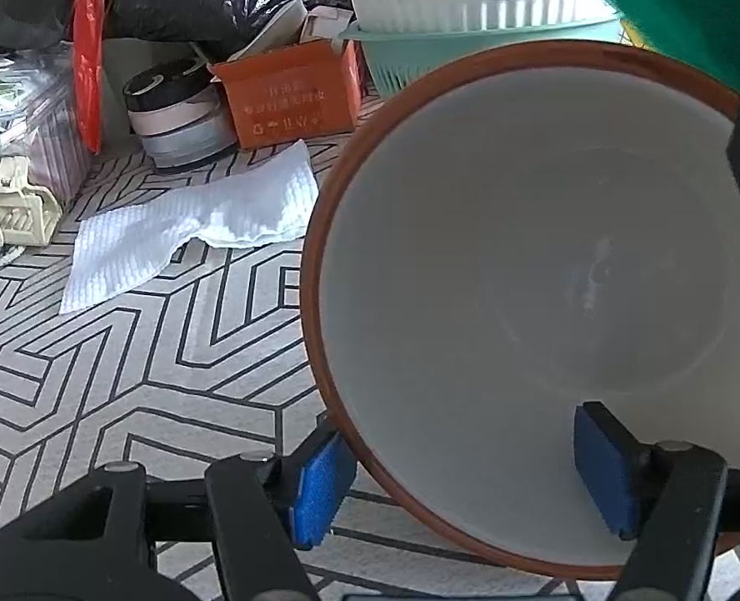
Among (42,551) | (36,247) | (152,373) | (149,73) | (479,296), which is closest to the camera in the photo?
(42,551)

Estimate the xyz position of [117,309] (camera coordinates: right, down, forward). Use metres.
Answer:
(-0.118, 0.005, 0.273)

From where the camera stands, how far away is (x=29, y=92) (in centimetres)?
34.4

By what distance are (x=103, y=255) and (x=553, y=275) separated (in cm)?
26.6

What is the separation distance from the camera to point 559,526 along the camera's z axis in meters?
0.119

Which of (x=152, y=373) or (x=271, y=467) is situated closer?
(x=271, y=467)

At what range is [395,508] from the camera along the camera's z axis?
16.0 centimetres

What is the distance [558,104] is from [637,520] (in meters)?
0.072

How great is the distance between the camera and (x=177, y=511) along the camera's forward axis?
0.300 ft

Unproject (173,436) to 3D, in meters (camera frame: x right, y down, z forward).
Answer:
(-0.067, 0.045, 0.199)

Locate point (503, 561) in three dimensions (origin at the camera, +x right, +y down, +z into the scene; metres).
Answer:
(0.027, 0.055, 0.121)

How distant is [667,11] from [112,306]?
10.24 inches

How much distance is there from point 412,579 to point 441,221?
0.283 ft

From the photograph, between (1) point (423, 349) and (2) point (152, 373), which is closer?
(1) point (423, 349)

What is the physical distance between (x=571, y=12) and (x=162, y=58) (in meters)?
0.293

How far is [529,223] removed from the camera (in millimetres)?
118

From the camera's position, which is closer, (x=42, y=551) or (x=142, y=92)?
(x=42, y=551)

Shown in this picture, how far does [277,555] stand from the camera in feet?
0.242

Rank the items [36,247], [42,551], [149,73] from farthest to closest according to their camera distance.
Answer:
[149,73]
[36,247]
[42,551]

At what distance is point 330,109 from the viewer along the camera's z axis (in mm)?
387

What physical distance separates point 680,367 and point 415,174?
0.213 ft

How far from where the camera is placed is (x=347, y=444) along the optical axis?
13.3cm

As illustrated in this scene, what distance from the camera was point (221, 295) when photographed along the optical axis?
263mm
